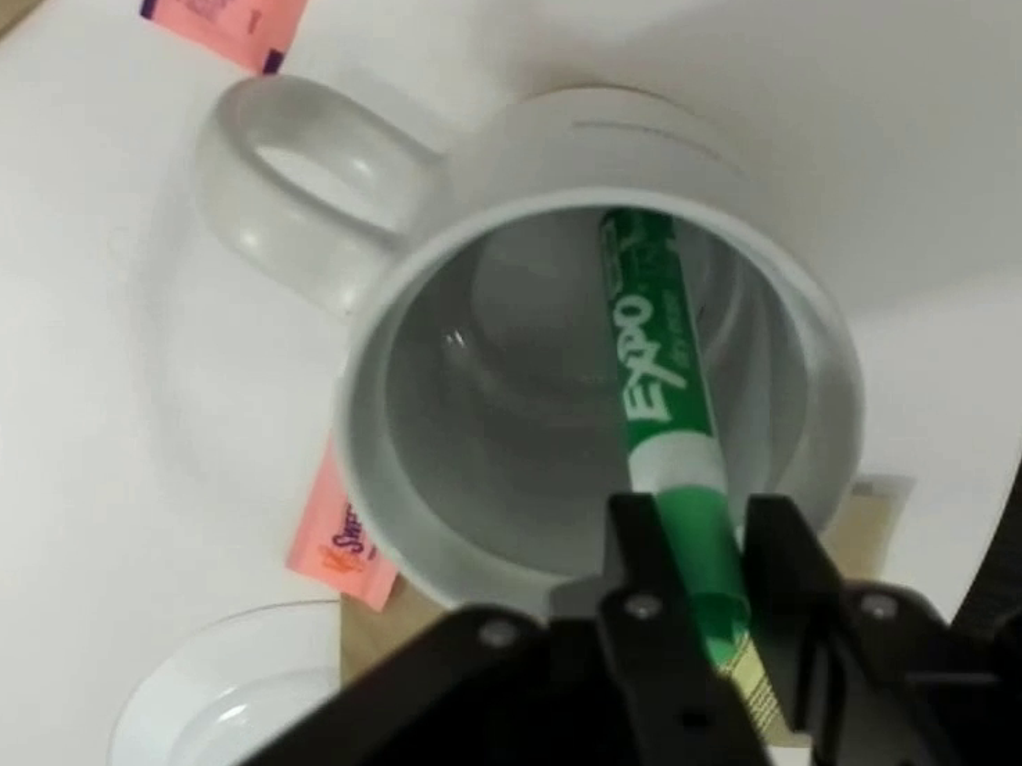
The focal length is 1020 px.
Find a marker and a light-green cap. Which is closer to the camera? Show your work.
Marker: pixel (669, 393), depth: about 18.7 cm
Light-green cap: pixel (703, 540), depth: about 16.3 cm
Comparison: 16.3 < 18.7
Answer: light-green cap
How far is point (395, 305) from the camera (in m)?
0.17
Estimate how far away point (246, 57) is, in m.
0.25
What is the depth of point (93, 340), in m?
0.29
